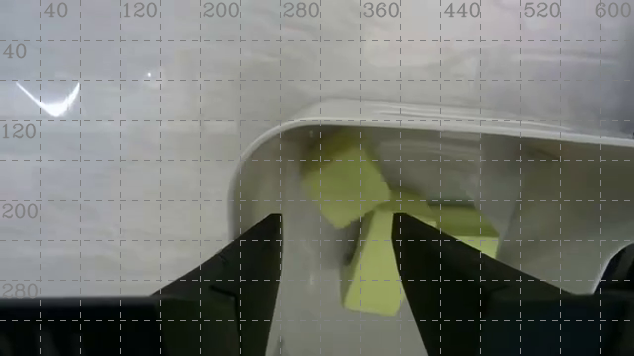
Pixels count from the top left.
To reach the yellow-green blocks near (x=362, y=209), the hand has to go right.
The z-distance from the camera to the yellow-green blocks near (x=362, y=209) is 5.6 inches.
